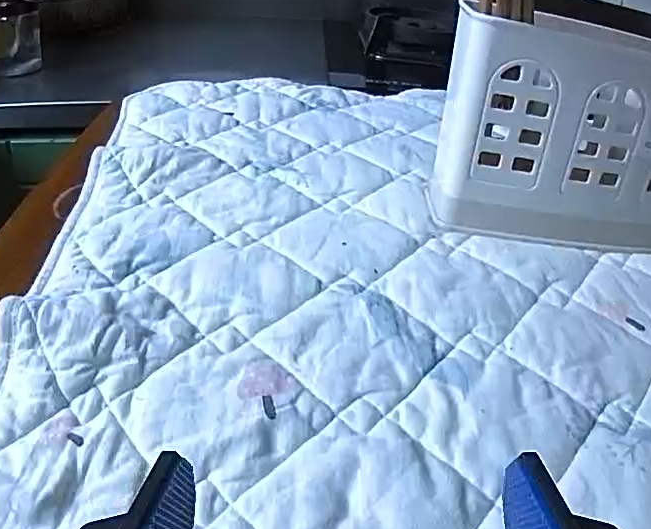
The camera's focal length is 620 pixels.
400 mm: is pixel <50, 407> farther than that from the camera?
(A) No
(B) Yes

(A) No

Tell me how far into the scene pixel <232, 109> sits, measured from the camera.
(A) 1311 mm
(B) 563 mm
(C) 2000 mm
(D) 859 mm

(B) 563 mm

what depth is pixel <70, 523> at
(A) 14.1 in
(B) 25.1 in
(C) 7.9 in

(C) 7.9 in

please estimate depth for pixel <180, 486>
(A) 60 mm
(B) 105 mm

(B) 105 mm

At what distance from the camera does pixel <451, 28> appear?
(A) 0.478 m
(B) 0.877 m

(B) 0.877 m

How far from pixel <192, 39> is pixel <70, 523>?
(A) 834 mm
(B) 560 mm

(A) 834 mm

